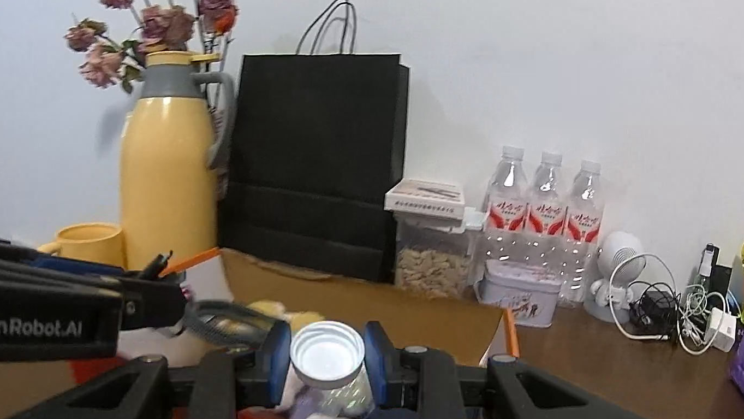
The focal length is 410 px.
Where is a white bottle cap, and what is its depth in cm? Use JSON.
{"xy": [327, 350], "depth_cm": 12.2}
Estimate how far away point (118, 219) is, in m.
0.854
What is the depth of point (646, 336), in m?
0.431
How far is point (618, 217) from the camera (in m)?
0.529
